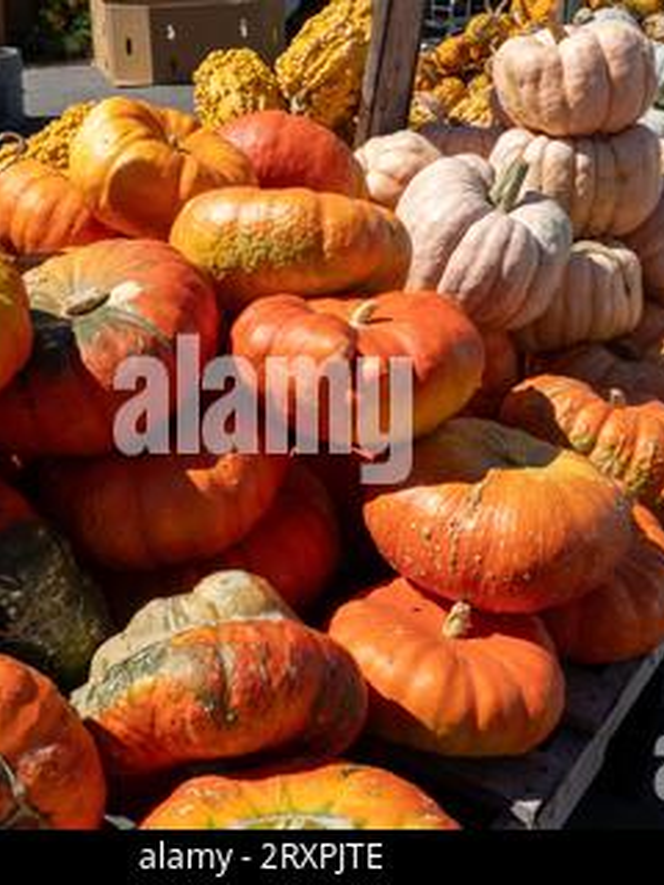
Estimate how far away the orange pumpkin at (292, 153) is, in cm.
284.1
